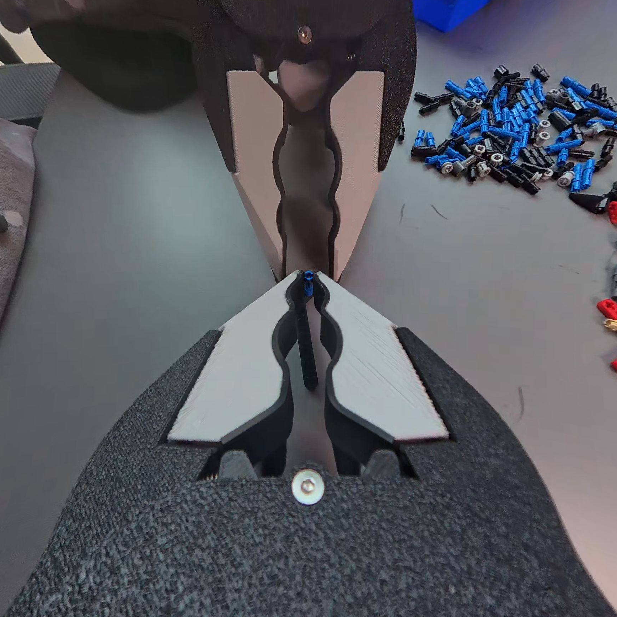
Prompt: Give the depth of the surface at <92, 289> relative to the camera.
Response: It's 7.2 in away.

Prompt: What is the distance between the camera and the surface at <573, 344>?
Response: Somewhere near 6.3 in.

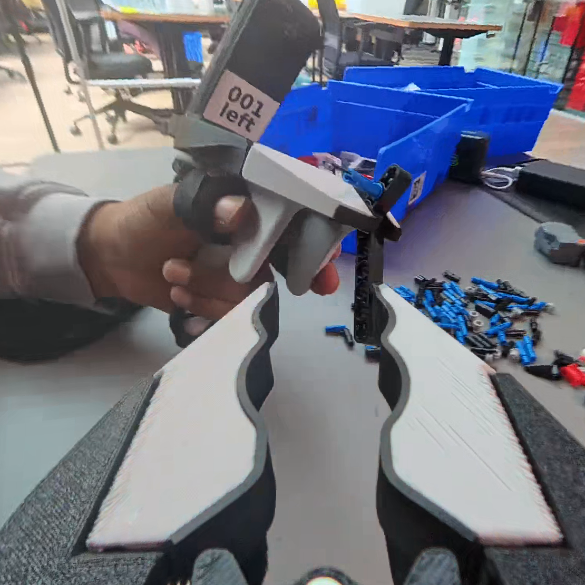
Prompt: Give the depth of the surface at <100, 181> relative to the camera.
Response: It's 23.2 in away.

Prompt: What is the distance between the camera and the surface at <91, 194>?
Response: Somewhere near 21.7 in.

